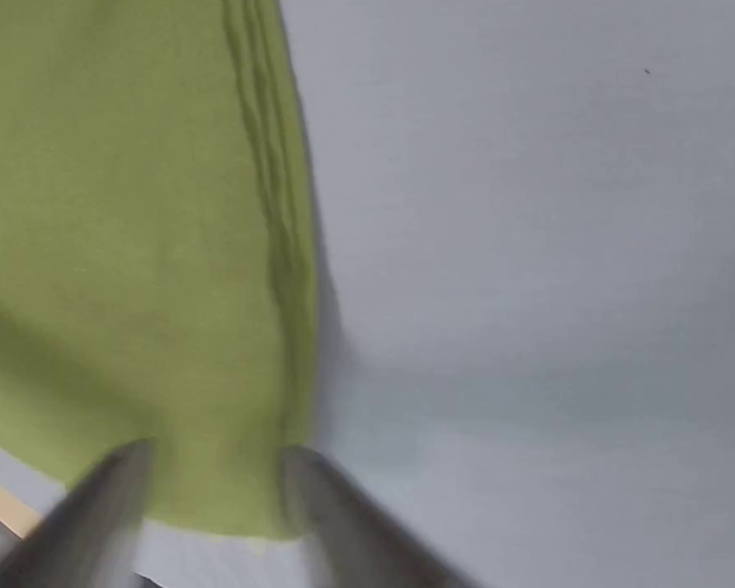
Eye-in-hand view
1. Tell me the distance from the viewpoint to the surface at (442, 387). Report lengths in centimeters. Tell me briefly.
The distance between the lens and the surface at (442, 387) is 11 centimeters.
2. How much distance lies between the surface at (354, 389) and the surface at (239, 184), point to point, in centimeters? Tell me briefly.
Taking depth into account, the surface at (354, 389) and the surface at (239, 184) are 6 centimeters apart.
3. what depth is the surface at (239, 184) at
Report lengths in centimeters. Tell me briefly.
The surface at (239, 184) has a depth from the camera of 11 centimeters.
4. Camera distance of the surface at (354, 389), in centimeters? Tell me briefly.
In this image, the depth of the surface at (354, 389) is roughly 12 centimeters.
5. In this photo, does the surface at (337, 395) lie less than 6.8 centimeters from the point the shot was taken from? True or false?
false
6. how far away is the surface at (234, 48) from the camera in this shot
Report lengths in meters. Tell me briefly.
In this image, the depth of the surface at (234, 48) is roughly 0.11 meters.
